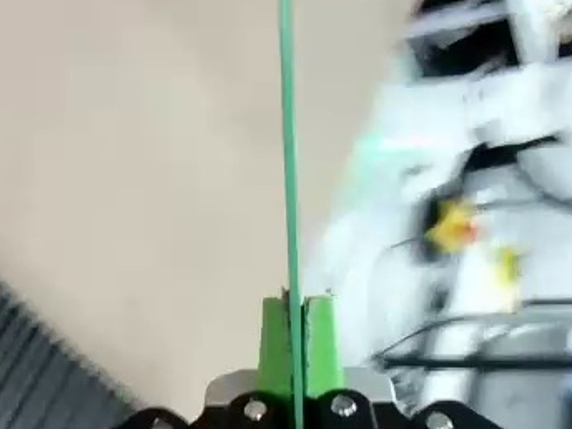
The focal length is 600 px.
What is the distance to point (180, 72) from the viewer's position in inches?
16.03

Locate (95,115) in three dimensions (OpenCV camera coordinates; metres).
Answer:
(-0.115, -0.059, 0.348)

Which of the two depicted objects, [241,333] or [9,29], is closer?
[9,29]

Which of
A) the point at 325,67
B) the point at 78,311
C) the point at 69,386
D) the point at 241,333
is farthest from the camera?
the point at 325,67

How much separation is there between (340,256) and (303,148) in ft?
1.18

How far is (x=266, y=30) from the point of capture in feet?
1.61

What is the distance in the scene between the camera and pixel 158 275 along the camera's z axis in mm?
385

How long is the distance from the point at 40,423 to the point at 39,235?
4.01 inches

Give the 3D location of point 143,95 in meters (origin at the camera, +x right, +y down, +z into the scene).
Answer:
(-0.093, -0.077, 0.379)

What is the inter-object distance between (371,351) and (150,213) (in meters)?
0.63

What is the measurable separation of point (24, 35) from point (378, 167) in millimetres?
696

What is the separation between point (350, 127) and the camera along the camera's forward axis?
60.0 cm

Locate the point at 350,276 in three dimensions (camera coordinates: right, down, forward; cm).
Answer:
(9.4, 9.2, 88.0)

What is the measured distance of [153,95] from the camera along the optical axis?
0.39 m

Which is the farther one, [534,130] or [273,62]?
[534,130]

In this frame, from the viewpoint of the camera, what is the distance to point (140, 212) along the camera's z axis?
375 mm

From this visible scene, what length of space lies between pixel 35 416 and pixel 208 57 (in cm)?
27.8

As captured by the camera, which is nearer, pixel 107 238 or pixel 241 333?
pixel 107 238

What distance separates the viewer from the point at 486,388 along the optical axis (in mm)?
1127

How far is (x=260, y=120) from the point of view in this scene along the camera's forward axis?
1.571ft

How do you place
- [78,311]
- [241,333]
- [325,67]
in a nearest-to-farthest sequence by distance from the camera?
1. [78,311]
2. [241,333]
3. [325,67]

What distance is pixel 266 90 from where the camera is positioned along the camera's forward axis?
489mm

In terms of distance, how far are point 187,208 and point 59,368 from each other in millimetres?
153
